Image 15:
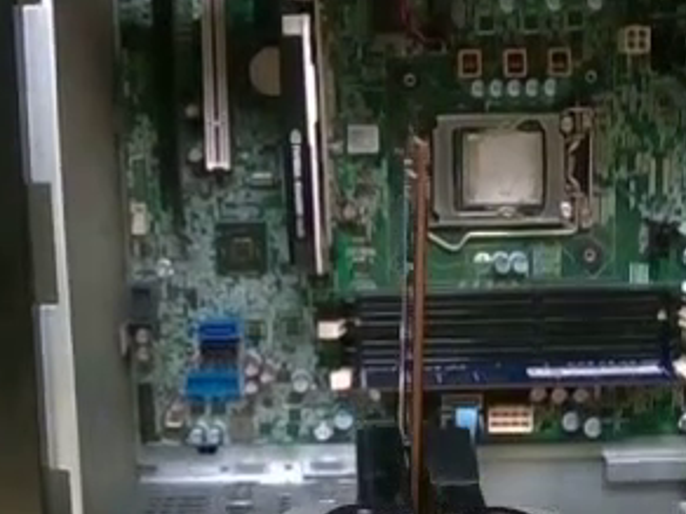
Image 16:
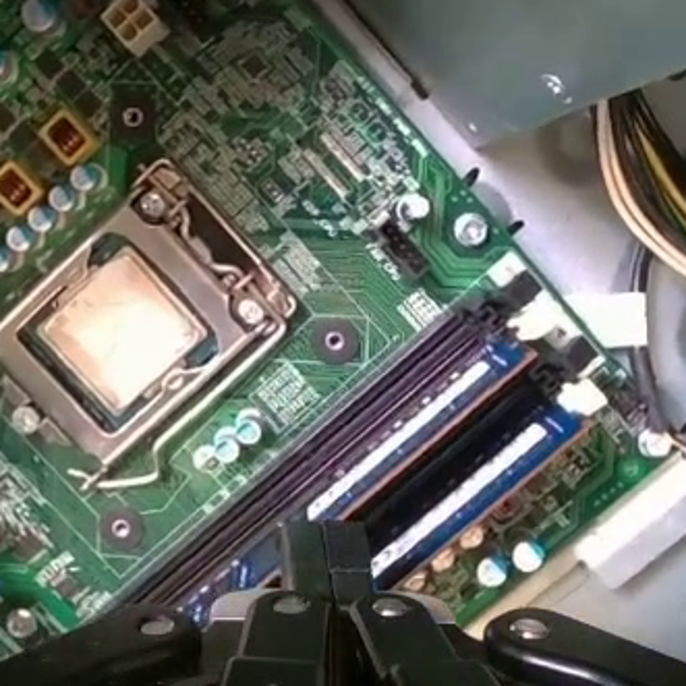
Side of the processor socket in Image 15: right.
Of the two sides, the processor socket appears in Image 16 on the left.
